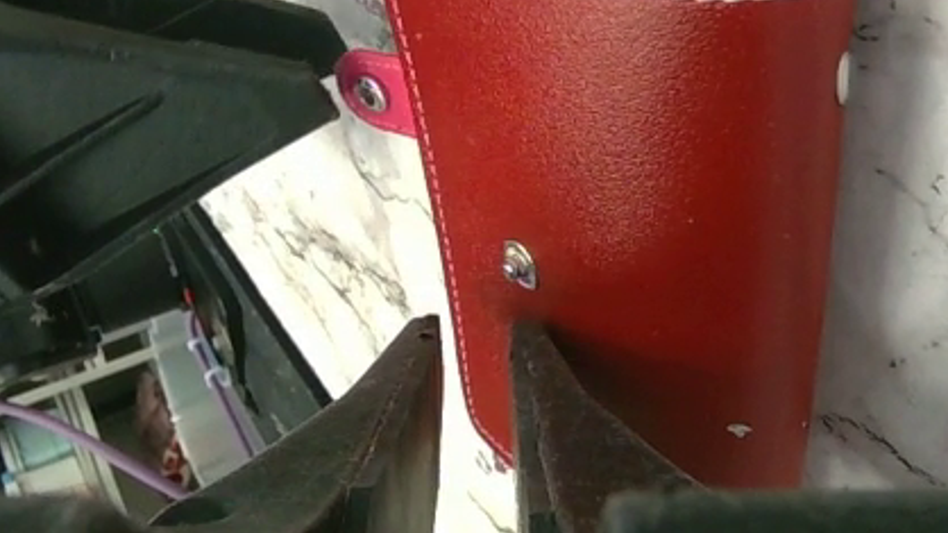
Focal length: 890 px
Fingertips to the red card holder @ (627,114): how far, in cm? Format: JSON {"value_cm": 5.5}
